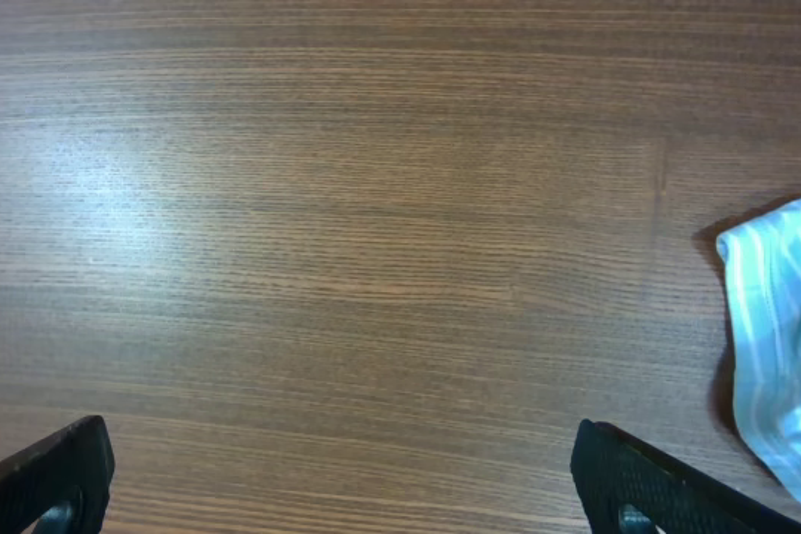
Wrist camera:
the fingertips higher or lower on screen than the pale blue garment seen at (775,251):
lower
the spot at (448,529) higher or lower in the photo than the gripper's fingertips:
lower
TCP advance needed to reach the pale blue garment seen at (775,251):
163 millimeters
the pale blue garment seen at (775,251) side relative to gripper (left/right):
right
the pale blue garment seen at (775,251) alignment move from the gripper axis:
right 223 millimeters, down 27 millimeters
